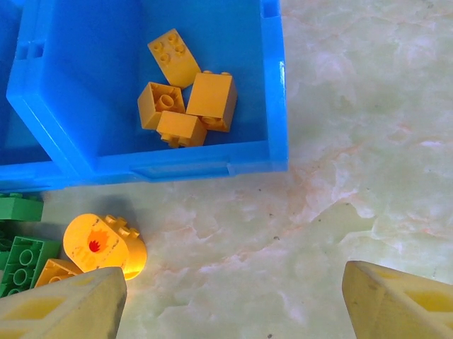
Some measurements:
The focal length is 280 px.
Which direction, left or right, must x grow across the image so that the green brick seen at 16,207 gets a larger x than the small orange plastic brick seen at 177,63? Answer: left
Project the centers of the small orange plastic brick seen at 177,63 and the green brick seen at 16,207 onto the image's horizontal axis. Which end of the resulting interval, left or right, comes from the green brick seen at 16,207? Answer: left
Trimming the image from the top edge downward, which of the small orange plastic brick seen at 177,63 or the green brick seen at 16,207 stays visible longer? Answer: the green brick
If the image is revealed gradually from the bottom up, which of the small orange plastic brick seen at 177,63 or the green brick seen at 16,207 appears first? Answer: the green brick
